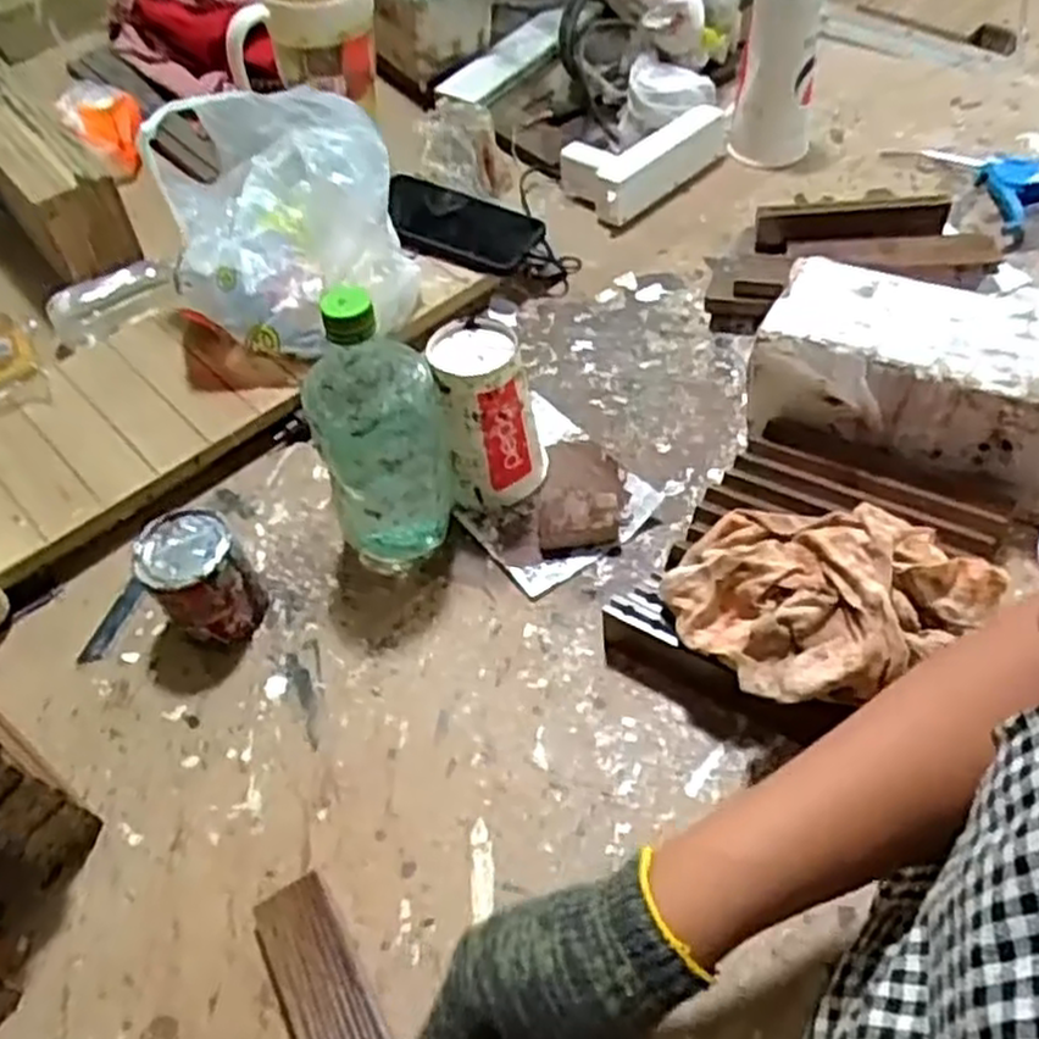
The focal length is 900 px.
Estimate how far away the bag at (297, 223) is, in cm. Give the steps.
Endpoints: (237, 90), (310, 359)
True size ≈ 23.2 cm
Size in the image = √((310 − 237)² + (359 − 90)²) = 279 px
Depth = focal length × true size ÷ size in the image = 900 × 23.2 ÷ 279 = 74.8 cm
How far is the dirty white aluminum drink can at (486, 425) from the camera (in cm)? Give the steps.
Endpoints: (468, 319), (507, 507)
True size ≈ 13.8 cm
Size in the image = √((507 − 468)² + (507 − 319)²) = 192 px
Depth = focal length × true size ÷ size in the image = 900 × 13.8 ÷ 192 = 64.7 cm
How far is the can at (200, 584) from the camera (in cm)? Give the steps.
Endpoints: (150, 521), (249, 638)
True size ≈ 10.3 cm
Size in the image = √((249 − 150)² + (638 − 521)²) = 153 px
Depth = focal length × true size ÷ size in the image = 900 × 10.3 ÷ 153 = 60.6 cm
